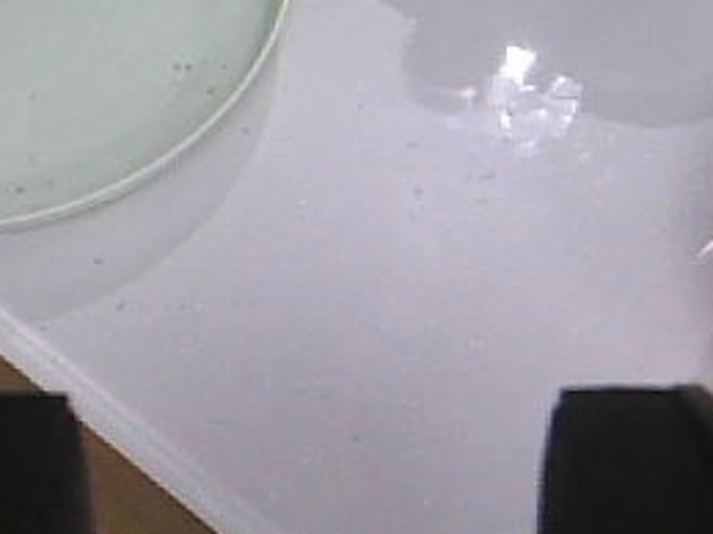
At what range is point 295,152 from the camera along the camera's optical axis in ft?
1.30

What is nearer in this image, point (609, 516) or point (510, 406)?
point (609, 516)

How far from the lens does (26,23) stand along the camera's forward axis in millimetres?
406

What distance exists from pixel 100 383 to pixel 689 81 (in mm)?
195

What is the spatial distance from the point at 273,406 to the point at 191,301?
0.04 metres

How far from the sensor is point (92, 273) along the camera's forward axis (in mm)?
379

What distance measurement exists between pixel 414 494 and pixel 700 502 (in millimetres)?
261

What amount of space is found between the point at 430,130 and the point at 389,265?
0.149 feet

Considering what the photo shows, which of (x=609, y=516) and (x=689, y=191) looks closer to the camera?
(x=609, y=516)

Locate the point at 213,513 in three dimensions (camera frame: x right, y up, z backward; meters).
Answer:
(-0.037, -0.063, -0.356)

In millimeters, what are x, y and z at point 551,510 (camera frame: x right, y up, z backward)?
(15, -19, -112)

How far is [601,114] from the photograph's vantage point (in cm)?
40.5

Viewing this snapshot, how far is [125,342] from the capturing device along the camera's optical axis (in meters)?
0.37

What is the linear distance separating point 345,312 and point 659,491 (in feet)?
0.91

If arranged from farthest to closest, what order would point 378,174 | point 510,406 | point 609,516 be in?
1. point 378,174
2. point 510,406
3. point 609,516

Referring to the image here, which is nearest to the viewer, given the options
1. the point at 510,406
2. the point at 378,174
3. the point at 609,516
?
the point at 609,516

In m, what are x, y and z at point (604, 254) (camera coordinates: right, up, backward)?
(0.069, 0.004, -0.386)

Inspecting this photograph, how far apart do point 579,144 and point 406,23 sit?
2.56 inches

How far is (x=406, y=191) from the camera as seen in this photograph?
39.2cm

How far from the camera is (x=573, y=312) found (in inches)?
14.94

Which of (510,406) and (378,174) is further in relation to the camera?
(378,174)

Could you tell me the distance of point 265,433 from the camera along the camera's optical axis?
363 millimetres

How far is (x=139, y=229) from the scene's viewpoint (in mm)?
384
